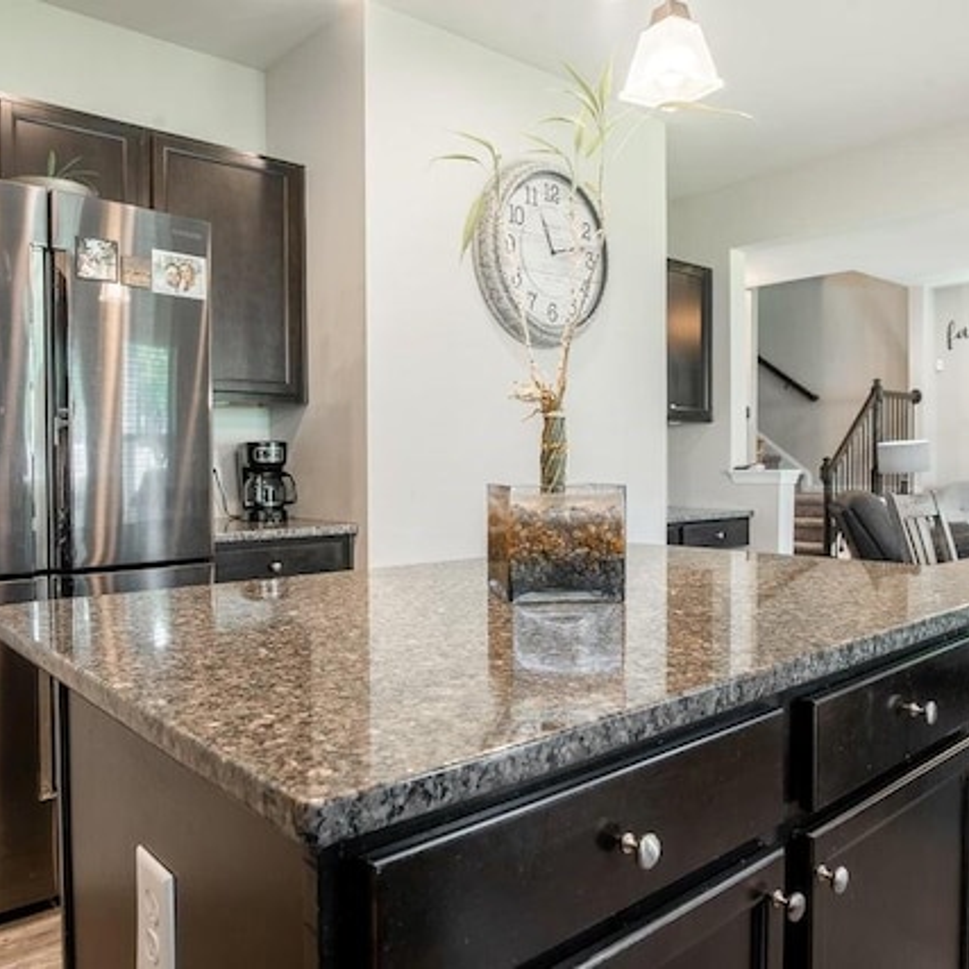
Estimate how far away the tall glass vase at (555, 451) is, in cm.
125.7
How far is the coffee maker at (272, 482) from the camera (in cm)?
322.1
